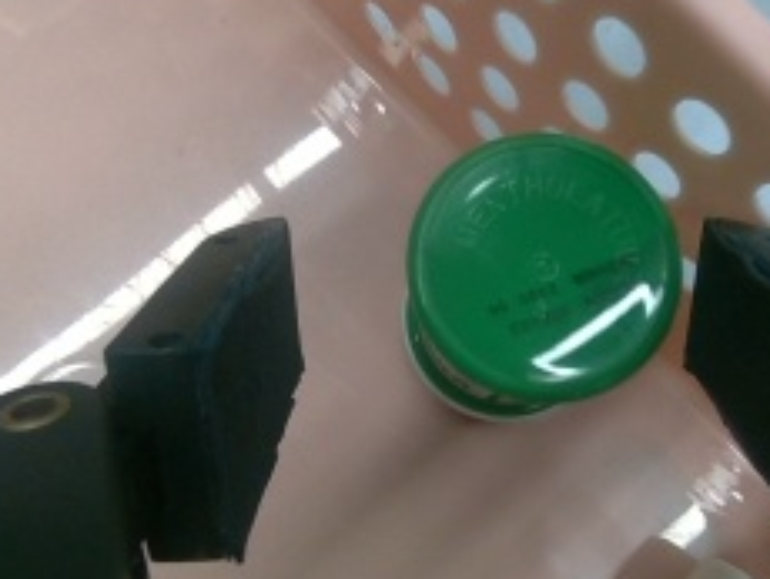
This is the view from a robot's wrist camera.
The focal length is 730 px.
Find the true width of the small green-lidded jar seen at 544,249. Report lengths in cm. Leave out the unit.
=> 3.8
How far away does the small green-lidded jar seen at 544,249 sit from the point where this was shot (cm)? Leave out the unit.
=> 10.3
